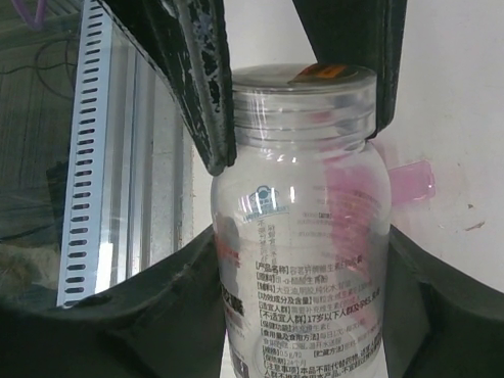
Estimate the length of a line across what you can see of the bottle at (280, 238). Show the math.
True span ~ 4.6 cm
Endpoints: (216, 238), (387, 238)
Apparent span = 387 - 216 = 171 px
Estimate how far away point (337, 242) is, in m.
0.096
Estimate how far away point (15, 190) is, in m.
0.485
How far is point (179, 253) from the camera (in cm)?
10.8
